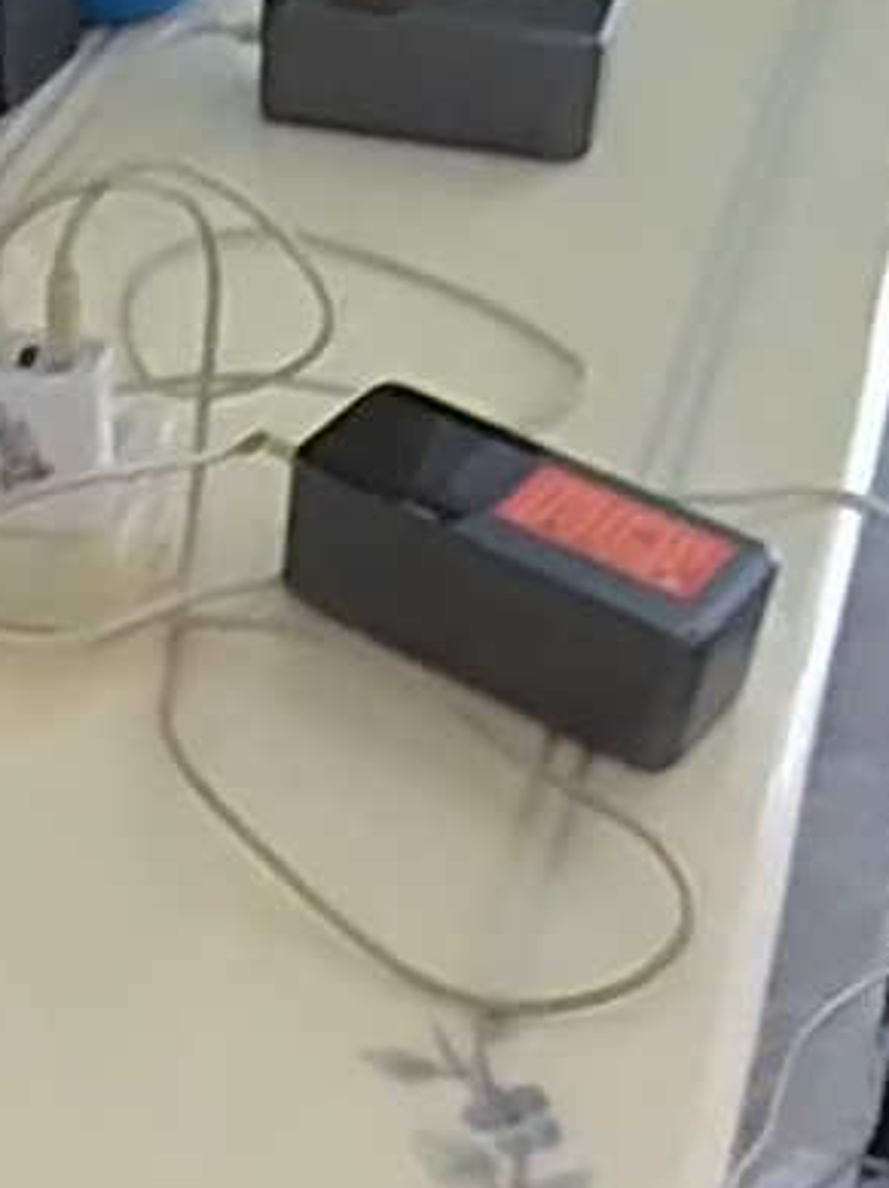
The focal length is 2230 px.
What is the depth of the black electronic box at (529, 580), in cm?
63.1
